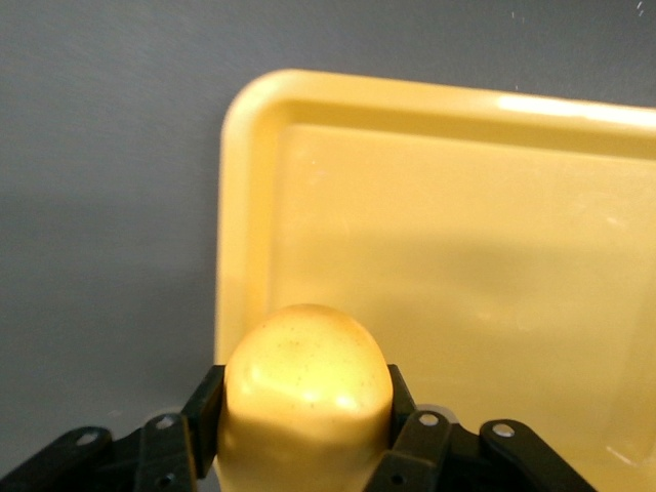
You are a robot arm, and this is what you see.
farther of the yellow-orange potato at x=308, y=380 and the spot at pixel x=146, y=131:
The spot at pixel x=146, y=131.
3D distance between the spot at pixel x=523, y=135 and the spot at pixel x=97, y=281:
11 inches.
